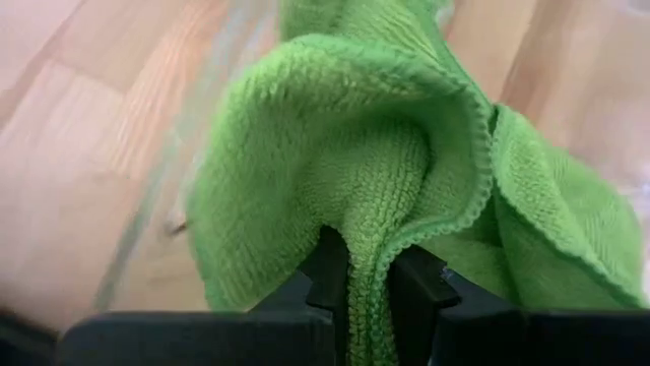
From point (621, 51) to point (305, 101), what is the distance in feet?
0.810

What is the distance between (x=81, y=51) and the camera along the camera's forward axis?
180mm

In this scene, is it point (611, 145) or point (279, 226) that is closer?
point (279, 226)

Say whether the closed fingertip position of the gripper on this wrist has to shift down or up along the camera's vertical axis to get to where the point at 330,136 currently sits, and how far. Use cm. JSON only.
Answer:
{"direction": "up", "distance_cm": 3.3}

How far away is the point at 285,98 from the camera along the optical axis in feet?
0.265

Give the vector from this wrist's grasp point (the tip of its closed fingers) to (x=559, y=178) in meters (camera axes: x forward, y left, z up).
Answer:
(0.024, -0.084, 0.022)

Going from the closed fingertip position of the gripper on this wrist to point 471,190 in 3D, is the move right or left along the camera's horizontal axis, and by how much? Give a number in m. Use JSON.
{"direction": "right", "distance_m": 0.028}

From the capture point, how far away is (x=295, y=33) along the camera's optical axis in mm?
115

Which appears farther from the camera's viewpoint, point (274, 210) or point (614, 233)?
point (614, 233)

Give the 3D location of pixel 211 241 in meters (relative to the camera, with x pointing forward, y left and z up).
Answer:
(0.090, 0.032, -0.015)

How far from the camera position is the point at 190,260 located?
0.168 m

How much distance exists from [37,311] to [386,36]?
198 mm

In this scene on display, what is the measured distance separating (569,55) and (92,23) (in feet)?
0.947

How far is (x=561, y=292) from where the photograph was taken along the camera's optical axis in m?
0.107

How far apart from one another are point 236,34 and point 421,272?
176 mm

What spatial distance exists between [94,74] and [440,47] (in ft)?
0.594

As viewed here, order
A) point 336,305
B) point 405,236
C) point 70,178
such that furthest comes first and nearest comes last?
point 70,178 → point 405,236 → point 336,305

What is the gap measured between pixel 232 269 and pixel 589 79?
0.244 m

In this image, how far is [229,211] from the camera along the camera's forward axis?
8.9cm

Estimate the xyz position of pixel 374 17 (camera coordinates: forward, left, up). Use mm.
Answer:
(98, -14, 50)

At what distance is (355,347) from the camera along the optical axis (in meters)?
0.082

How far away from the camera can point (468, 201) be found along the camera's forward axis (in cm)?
8.6

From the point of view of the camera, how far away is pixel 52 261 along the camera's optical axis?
6.35 inches

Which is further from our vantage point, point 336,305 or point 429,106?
point 429,106

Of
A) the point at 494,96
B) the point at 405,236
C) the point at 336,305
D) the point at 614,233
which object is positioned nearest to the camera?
the point at 336,305

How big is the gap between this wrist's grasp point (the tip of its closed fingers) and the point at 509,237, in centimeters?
5.4

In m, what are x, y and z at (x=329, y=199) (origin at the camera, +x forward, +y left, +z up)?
(0.096, -0.001, -0.004)
